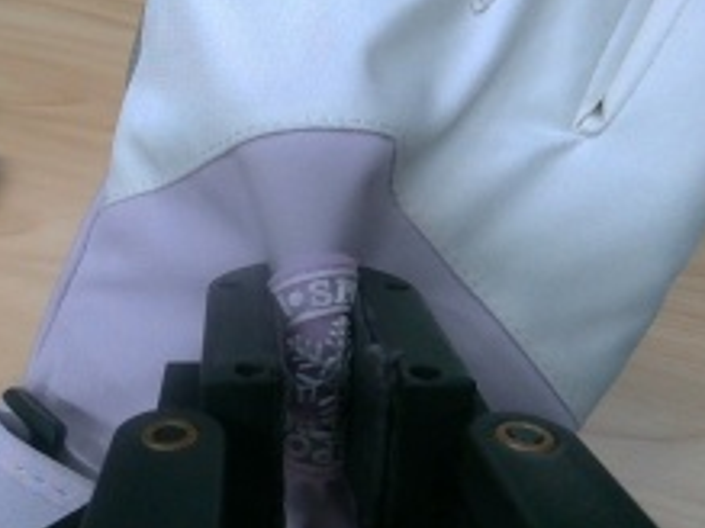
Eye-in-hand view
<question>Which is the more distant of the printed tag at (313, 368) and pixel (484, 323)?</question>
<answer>Pixel (484, 323)</answer>
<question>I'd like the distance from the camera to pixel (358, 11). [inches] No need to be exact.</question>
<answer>4 inches</answer>
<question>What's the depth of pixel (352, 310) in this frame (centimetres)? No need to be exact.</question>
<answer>10 centimetres</answer>
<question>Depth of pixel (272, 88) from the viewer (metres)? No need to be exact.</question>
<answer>0.10 metres</answer>
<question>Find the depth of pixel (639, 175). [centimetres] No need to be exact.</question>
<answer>12 centimetres</answer>
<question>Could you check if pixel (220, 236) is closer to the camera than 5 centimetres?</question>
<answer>No</answer>
